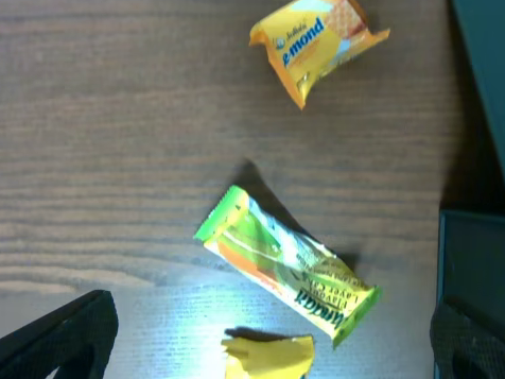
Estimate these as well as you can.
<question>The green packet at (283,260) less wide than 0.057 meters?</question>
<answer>Yes.</answer>
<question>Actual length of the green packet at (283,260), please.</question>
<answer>0.117 meters.</answer>
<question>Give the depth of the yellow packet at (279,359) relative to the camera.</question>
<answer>0.232 meters.</answer>
